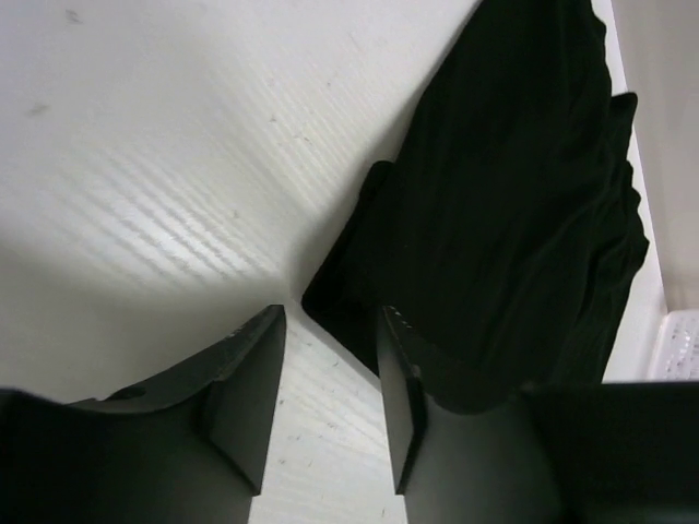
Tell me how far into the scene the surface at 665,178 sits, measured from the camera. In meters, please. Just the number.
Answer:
0.500
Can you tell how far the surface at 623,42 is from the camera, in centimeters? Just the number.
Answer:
37.7
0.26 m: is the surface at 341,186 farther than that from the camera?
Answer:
no
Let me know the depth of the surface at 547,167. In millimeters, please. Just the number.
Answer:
275
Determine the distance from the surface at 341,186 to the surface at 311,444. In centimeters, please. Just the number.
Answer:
10.6
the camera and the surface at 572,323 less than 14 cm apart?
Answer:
no
